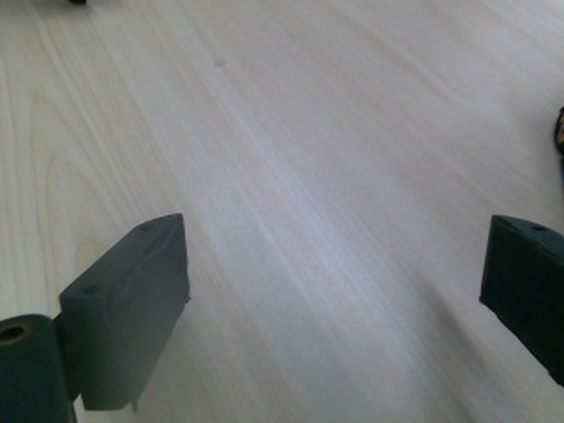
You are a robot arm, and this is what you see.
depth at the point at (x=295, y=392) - 11 cm
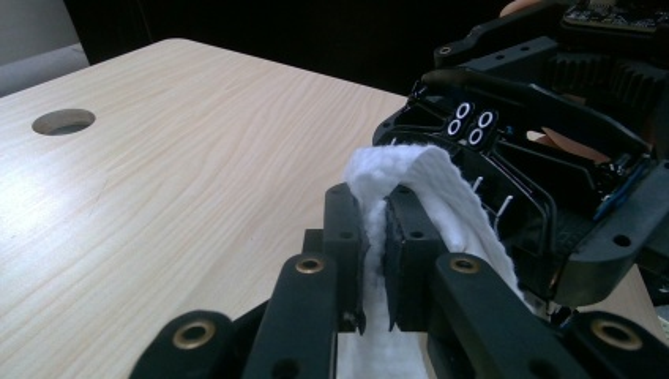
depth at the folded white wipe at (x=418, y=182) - 10 cm
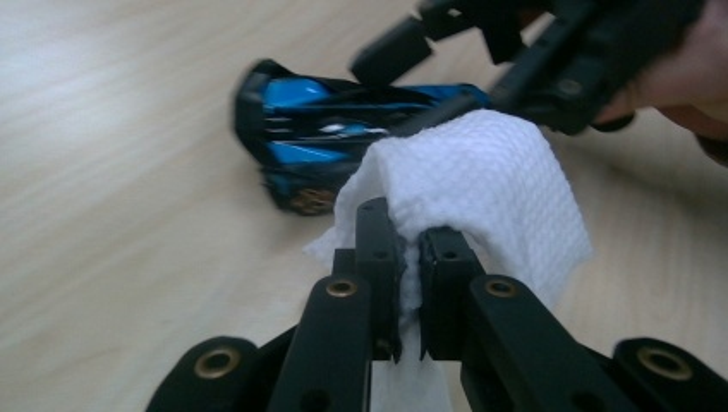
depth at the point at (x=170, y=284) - 14 cm
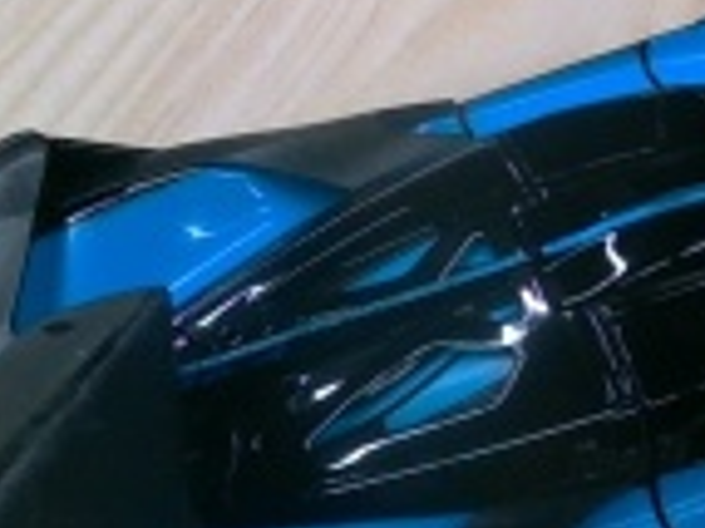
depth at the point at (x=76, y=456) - 7 cm
